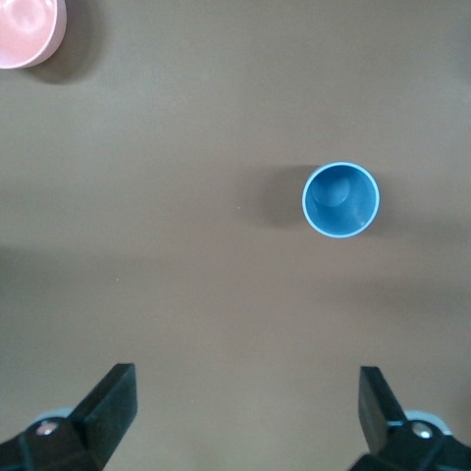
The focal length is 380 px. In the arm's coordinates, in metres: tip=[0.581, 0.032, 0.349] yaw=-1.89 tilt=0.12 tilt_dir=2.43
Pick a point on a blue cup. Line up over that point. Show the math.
Blue cup: at (340, 196)
Going straight down, the gripper lands at: (277, 222)
Offset right in the picture ≈ 0.081 m
Offset up in the picture ≈ 0.035 m
Picture right, in the arm's axes = (cos(yaw), sin(yaw)) = (cos(-1.89), sin(-1.89)) = (-0.314, -0.949)
Picture up, in the arm's axes = (-sin(yaw), cos(yaw)) = (0.949, -0.314)
Move = offset right · picture right + offset up · picture up = 0.081 · (-0.314, -0.949) + 0.035 · (0.949, -0.314) = (0.008, -0.088) m
New position = tip + move = (0.581, 0.032) + (0.008, -0.088) = (0.589, -0.056) m
Distance to move = √(0.008² + (-0.088)²) = 0.088 m
Lined up already (within 0.02 m)? 0.088 ≥ 0.02, so no
